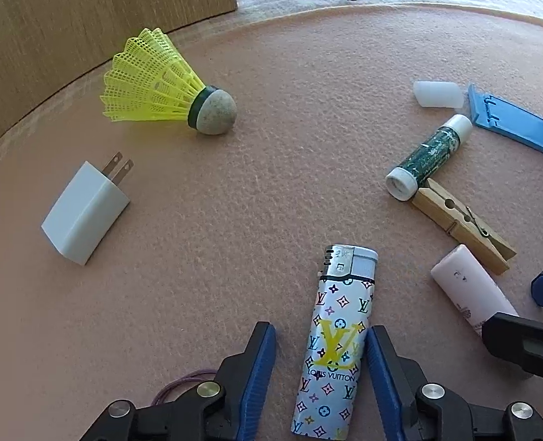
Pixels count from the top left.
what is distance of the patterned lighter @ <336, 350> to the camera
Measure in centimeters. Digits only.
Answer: 10.7
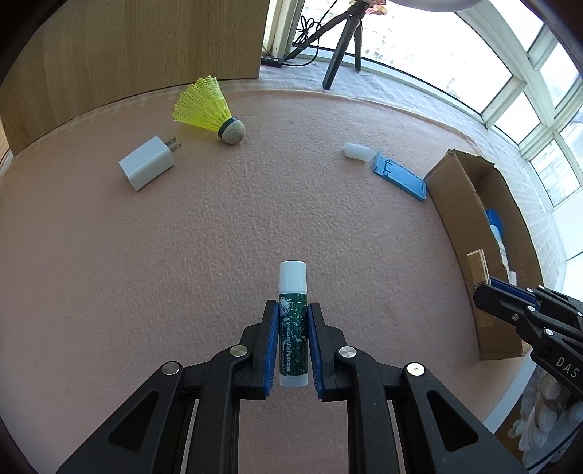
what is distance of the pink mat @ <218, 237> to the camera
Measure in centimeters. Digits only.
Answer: 17.0
